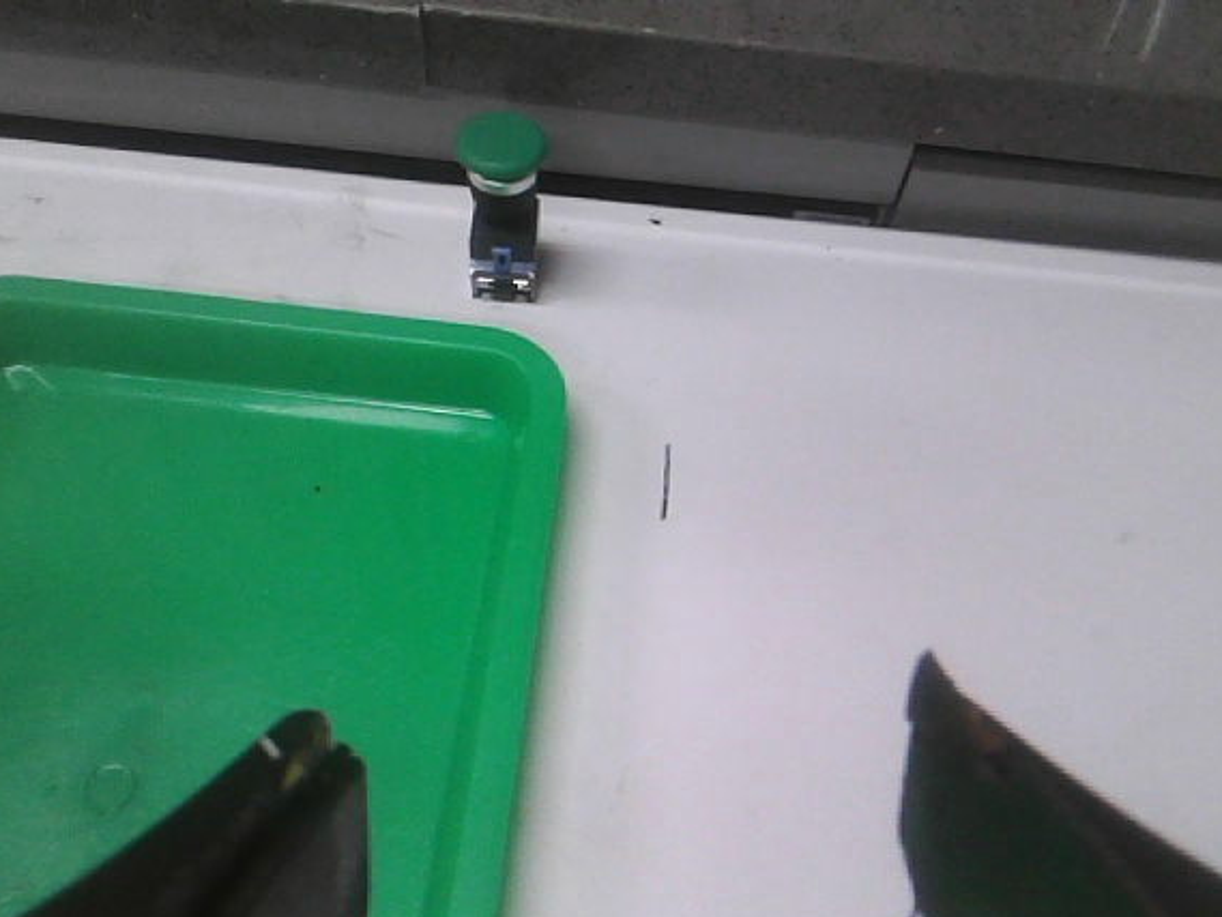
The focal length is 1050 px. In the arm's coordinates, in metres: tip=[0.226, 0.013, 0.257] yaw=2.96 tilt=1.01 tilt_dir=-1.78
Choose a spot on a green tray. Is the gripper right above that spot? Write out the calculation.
Green tray: at (213, 516)
Going straight down, the gripper lands: below the image
Offset right in the image ≈ -0.147 m
Offset up in the image ≈ 0.195 m
Image right, in the arm's axes = (cos(yaw), sin(yaw)) = (cos(2.96), sin(2.96)) = (-0.984, 0.181)
Image up, in the arm's axes = (-sin(yaw), cos(yaw)) = (-0.181, -0.984)
Move = offset right × image right + offset up × image up = -0.147 × (-0.984, 0.181) + 0.195 × (-0.181, -0.984) = (0.109, -0.218) m
Target = tip + move = (0.226, 0.013) + (0.109, -0.218) = (0.335, -0.205) m
Length of the move = √(0.109² + (-0.218)²) = 0.244 m
Lined up (within 0.02 m)? 0.244 ≥ 0.02, so no
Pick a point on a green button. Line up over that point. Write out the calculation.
Green button: at (499, 144)
Going straight down, the gripper lands: below the image
Offset right in the image ≈ -0.039 m
Offset up in the image ≈ 0.330 m
Image right, in the arm's axes = (cos(yaw), sin(yaw)) = (cos(2.96), sin(2.96)) = (-0.984, 0.181)
Image up, in the arm's axes = (-sin(yaw), cos(yaw)) = (-0.181, -0.984)
Move = offset right × image right + offset up × image up = -0.039 × (-0.984, 0.181) + 0.330 × (-0.181, -0.984) = (-0.021, -0.332) m
Target = tip + move = (0.226, 0.013) + (-0.021, -0.332) = (0.205, -0.319) m
Length of the move = √((-0.021)² + (-0.332)²) = 0.333 m
Lined up to begin with (within 0.02 m)? 0.333 ≥ 0.02, so no
